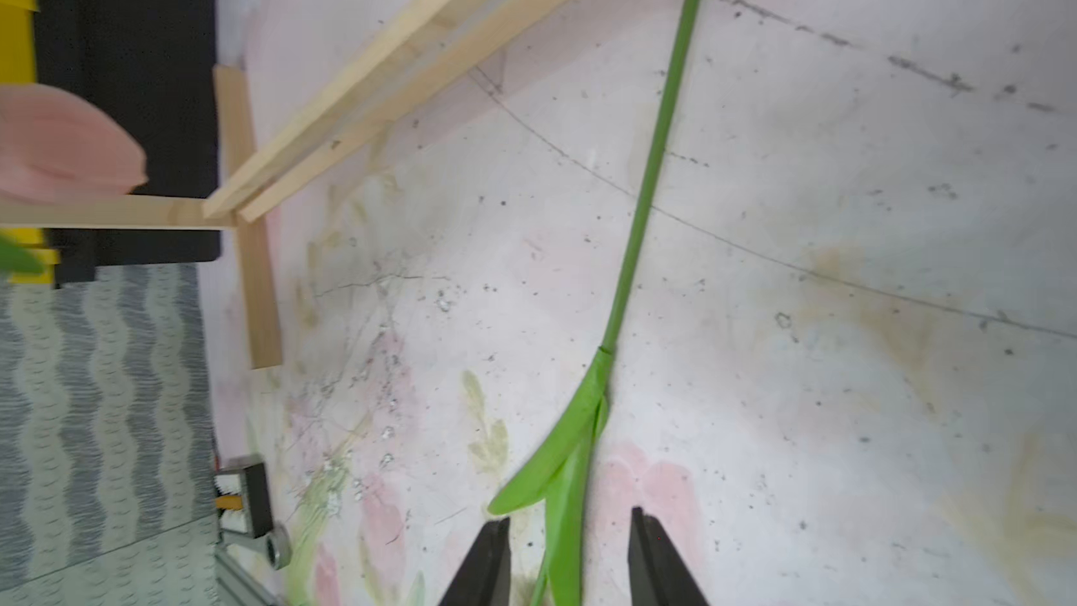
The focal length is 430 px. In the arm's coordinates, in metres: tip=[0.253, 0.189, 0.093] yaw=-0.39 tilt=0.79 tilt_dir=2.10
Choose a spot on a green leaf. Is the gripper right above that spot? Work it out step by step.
Green leaf: pixel (521, 493)
Going straight down, the gripper lands at: (705, 442)
Offset right in the picture ≈ -0.092 m
Offset up in the picture ≈ -0.044 m
Picture right, in the arm's axes = (cos(yaw), sin(yaw)) = (cos(-0.39), sin(-0.39)) = (0.925, -0.380)
Picture up, in the arm's axes = (-sin(yaw), cos(yaw)) = (0.380, 0.925)
Move = offset right × picture right + offset up × picture up = -0.092 × (0.925, -0.380) + (-0.044) × (0.380, 0.925) = (-0.102, -0.006) m
Goal = tip + move = (0.253, 0.189) + (-0.102, -0.006) = (0.151, 0.183) m
Distance to move = √((-0.102)² + (-0.006)²) = 0.102 m
Lined up (within 0.02 m)? 0.102 ≥ 0.02, so no
